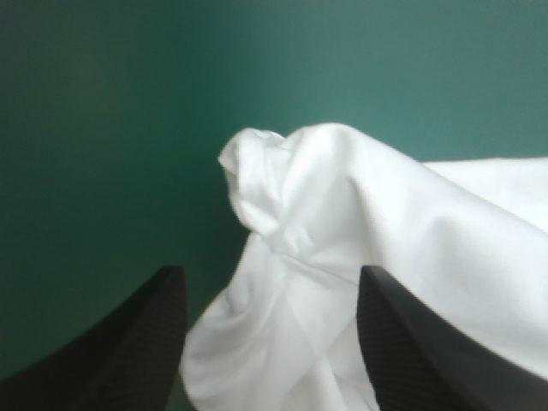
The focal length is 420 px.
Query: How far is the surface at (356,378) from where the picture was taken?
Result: Along the camera's viewing axis, the surface at (356,378) is 18.5 centimeters out.
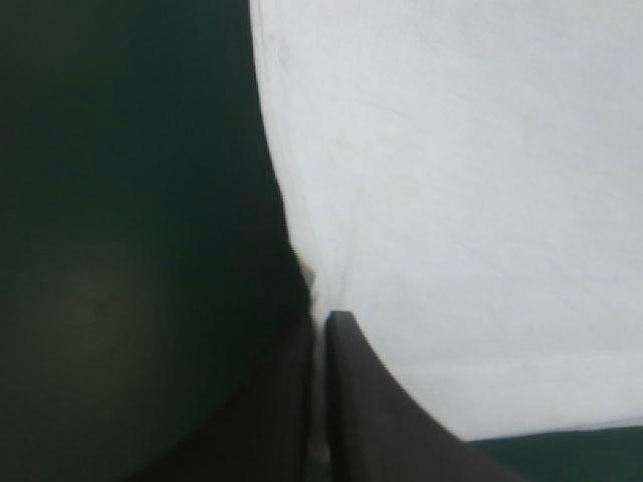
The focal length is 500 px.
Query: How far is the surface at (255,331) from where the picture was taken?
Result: Along the camera's viewing axis, the surface at (255,331) is 19.0 centimeters out.
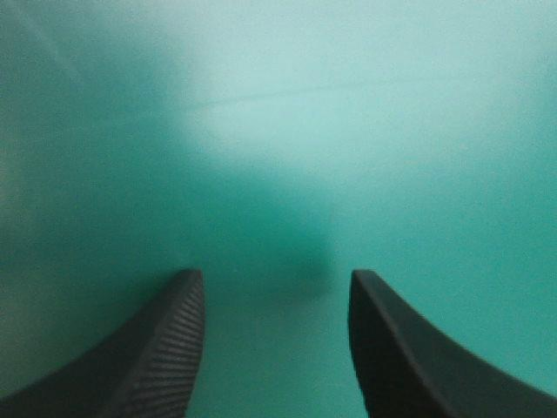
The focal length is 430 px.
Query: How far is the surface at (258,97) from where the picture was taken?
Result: Along the camera's viewing axis, the surface at (258,97) is 11.3 centimeters out.
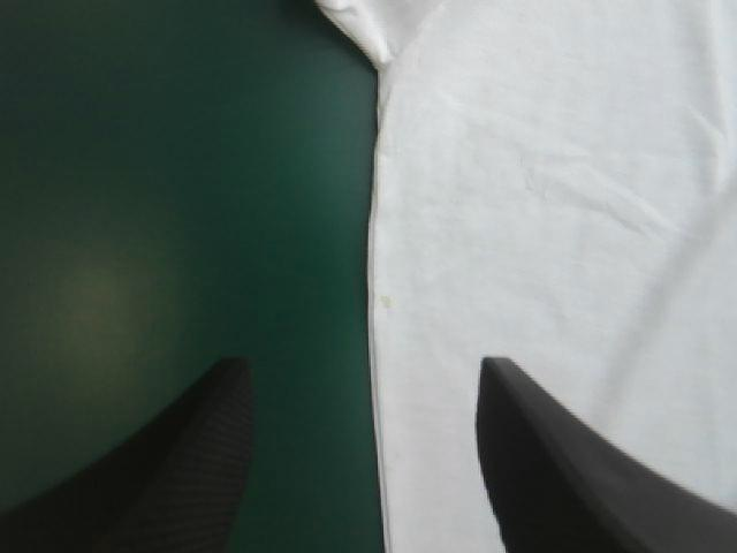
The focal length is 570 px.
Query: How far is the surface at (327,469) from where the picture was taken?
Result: Along the camera's viewing axis, the surface at (327,469) is 26.9 centimeters out.
